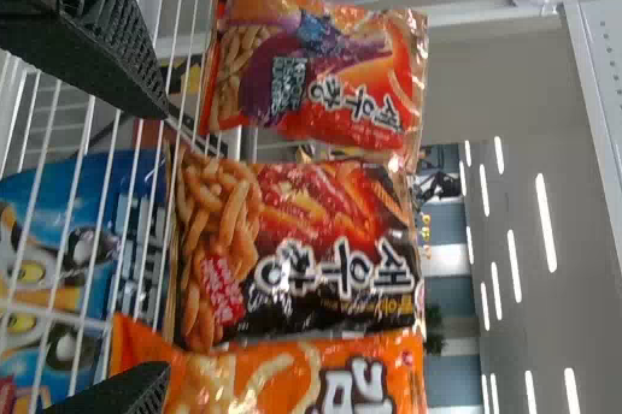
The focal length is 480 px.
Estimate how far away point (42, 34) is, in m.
0.109
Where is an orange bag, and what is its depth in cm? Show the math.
Pixel: (304, 66)
Edges: (211, 41), (425, 79)
Span in the image = sqrt((425 - 211)^2 + (79 - 41)^2) = 217 px
True span ≈ 20.2 cm
Depth = focal length * true span / span in the image = 480 * 20.2 / 217 = 44.7 cm
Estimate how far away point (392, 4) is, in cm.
180.3
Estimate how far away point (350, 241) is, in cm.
37.3
